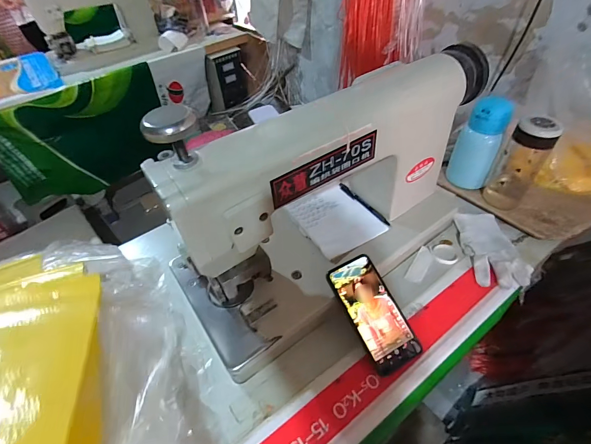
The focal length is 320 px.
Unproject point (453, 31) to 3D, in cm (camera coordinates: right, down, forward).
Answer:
(45.1, -54.3, 91.1)

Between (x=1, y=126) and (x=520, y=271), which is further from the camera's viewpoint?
(x=1, y=126)

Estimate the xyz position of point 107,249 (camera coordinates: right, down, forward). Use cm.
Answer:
(-37.9, 5.5, 64.4)

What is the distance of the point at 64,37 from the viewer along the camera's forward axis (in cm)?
139.3

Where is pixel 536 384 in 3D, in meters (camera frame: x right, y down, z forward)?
(0.673, 0.454, 0.893)

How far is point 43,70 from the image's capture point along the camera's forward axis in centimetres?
137.9

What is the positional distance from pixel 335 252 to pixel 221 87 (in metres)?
1.443

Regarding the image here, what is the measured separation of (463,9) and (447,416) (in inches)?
47.97

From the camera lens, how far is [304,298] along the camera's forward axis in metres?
0.498

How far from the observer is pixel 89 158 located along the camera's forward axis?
5.064ft

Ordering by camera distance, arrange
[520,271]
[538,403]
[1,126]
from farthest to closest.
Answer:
[1,126], [538,403], [520,271]

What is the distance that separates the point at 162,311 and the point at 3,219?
1837mm

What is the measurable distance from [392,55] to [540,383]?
1033 mm

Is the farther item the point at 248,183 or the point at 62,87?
the point at 62,87

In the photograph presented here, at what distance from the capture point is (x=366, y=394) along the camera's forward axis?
17.29 inches

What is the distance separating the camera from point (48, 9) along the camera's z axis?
1.286 metres

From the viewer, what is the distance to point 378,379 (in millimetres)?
447

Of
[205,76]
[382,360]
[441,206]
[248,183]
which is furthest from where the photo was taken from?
[205,76]

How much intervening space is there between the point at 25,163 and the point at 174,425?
5.141 feet

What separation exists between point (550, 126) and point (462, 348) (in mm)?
388

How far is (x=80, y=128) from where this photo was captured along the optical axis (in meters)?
1.437

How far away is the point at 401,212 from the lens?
0.573 metres

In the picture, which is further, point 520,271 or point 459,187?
point 459,187
